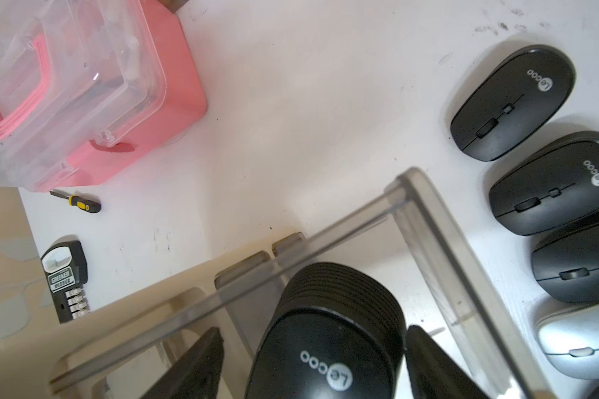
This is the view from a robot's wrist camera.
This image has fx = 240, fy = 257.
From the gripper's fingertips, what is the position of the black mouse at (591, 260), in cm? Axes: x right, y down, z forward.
22.3, -1.0, 9.5

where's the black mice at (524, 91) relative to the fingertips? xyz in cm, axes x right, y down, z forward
17.2, -13.7, 9.7

